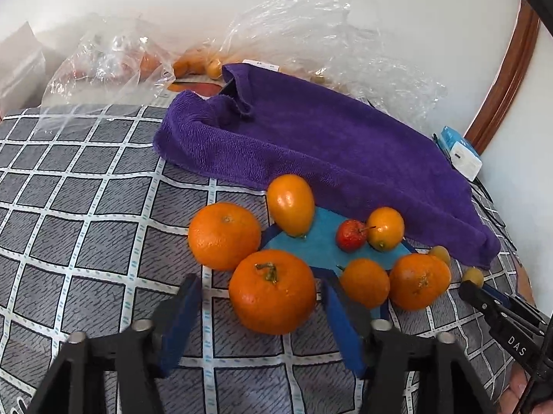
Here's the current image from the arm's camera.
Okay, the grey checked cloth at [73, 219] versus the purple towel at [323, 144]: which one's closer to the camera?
the grey checked cloth
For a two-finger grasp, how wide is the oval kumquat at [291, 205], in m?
0.031 m
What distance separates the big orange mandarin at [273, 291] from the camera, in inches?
3.8 in
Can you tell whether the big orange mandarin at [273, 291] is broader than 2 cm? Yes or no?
yes
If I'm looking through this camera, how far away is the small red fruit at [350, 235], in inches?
6.1 in
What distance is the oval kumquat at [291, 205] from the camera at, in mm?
147 mm
